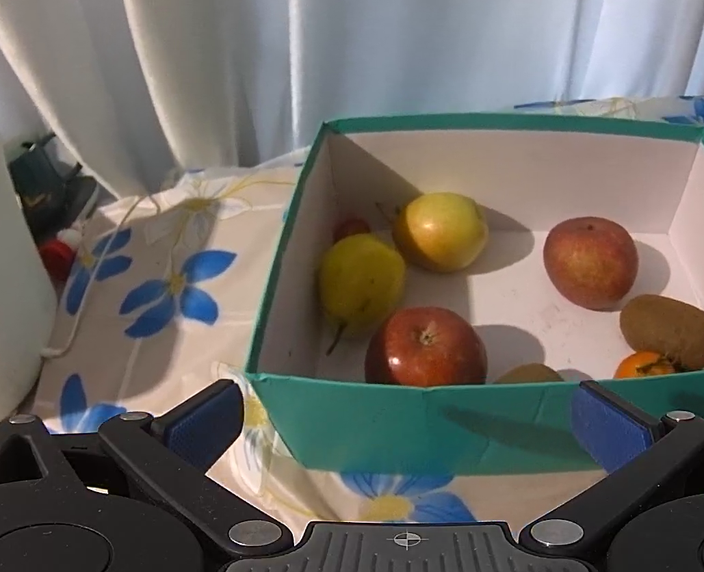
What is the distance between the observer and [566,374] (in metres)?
0.307

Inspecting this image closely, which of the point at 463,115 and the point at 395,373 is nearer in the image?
the point at 395,373

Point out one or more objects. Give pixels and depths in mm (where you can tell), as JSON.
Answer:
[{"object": "small orange fruit", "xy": [650, 365]}, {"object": "dark red apple", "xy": [425, 347], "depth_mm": 273}, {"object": "small red fruit", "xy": [351, 228]}]

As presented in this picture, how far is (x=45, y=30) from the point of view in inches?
14.05

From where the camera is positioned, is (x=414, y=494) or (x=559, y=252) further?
(x=559, y=252)

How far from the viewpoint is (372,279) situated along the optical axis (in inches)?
12.49

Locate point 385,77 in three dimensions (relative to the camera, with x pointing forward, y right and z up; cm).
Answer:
(49.1, 3.1, 21.2)

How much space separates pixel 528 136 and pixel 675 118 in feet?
0.948

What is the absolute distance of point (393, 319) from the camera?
28.8 cm

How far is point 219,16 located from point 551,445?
0.433 meters

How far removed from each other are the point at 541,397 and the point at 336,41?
381 millimetres

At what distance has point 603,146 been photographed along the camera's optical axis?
12.72 inches

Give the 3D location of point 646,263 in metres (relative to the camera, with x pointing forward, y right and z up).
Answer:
(0.356, 0.230, 0.016)

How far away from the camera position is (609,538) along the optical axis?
0.195ft

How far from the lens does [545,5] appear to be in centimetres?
45.1

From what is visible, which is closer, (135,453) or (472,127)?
(135,453)

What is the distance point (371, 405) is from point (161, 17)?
365 millimetres

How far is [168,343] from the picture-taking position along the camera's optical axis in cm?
36.9
